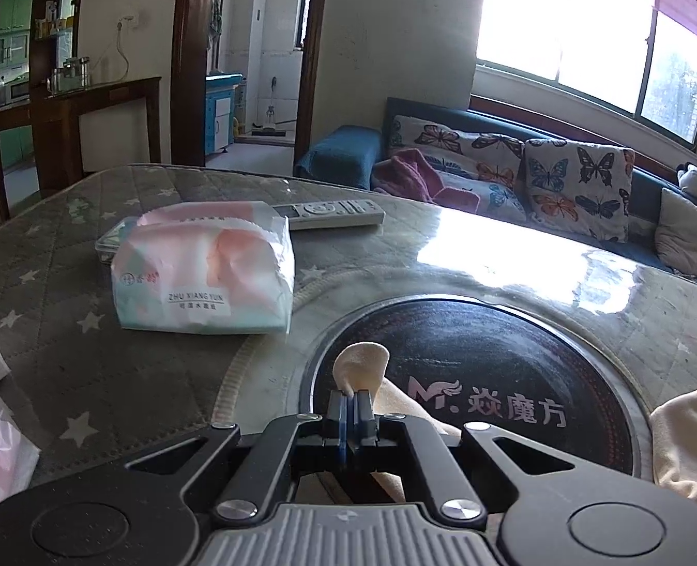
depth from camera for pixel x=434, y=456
0.08 m
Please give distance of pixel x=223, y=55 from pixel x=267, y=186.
4.09 m
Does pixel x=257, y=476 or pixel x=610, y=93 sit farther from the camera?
pixel x=610, y=93
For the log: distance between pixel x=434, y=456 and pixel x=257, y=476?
0.04 m
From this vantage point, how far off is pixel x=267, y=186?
0.51 m
